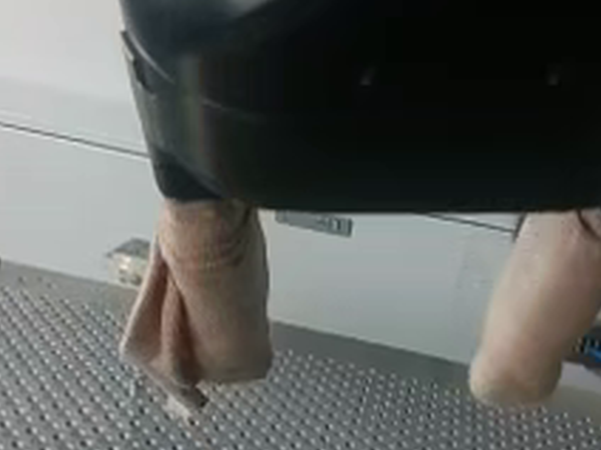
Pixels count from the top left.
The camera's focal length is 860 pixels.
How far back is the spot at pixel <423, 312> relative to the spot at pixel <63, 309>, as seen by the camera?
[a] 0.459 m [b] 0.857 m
[a] 0.459 m
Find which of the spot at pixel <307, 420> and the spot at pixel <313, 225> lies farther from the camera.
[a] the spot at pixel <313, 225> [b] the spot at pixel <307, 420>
[a] the spot at pixel <313, 225>
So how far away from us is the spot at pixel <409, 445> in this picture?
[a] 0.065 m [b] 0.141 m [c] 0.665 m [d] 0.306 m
[c] 0.665 m
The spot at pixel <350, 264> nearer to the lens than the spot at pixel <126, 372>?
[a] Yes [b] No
[b] No
